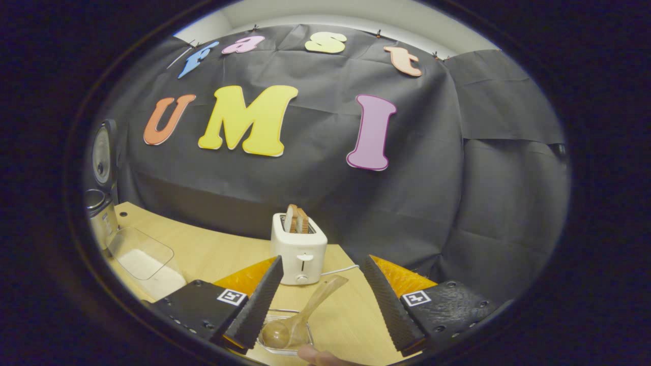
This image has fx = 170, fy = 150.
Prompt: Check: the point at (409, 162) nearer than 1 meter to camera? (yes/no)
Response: yes

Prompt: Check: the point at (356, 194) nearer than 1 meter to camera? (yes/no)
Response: yes

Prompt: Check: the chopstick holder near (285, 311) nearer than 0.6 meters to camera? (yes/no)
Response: yes

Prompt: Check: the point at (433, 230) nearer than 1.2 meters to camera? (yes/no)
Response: yes

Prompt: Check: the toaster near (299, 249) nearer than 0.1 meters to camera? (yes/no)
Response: no

